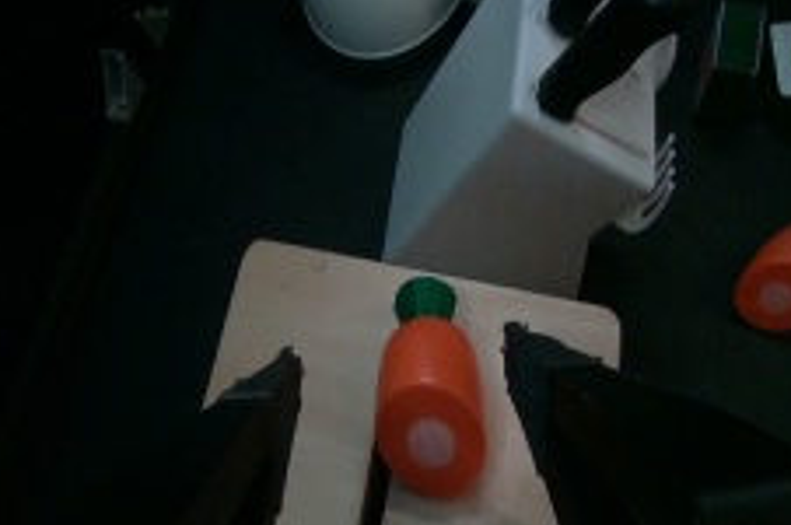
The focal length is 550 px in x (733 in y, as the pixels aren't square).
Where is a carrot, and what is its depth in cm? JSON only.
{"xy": [432, 432], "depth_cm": 15.7}
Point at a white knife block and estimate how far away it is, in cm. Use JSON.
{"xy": [491, 187], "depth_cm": 22.0}
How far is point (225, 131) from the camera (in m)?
0.37
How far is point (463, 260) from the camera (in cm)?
26.9
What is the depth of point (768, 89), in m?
0.31
